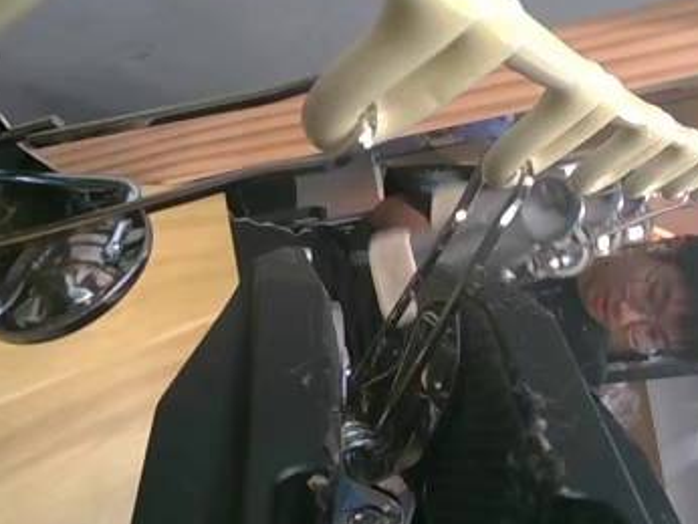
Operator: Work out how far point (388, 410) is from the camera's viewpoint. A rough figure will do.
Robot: Around 87 mm
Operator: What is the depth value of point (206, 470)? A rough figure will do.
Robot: Around 64 mm
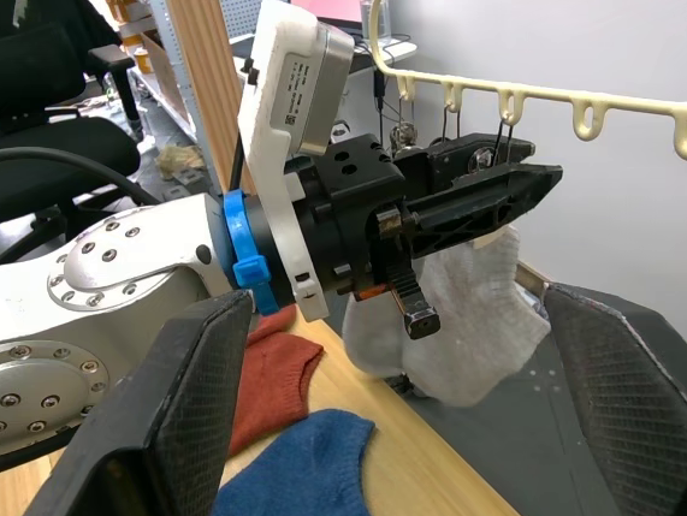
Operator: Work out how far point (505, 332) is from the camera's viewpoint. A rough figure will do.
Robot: Around 281 mm
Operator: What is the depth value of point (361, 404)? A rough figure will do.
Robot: Around 391 mm
